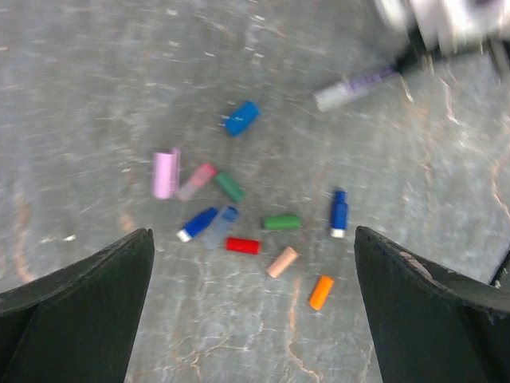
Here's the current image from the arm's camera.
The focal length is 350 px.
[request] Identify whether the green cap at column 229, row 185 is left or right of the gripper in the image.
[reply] left
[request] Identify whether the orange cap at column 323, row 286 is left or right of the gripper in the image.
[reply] right
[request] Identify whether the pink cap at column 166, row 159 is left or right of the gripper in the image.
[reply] left
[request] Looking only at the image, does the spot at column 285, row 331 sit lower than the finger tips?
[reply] yes
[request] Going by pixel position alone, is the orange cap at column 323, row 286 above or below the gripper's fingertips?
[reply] below
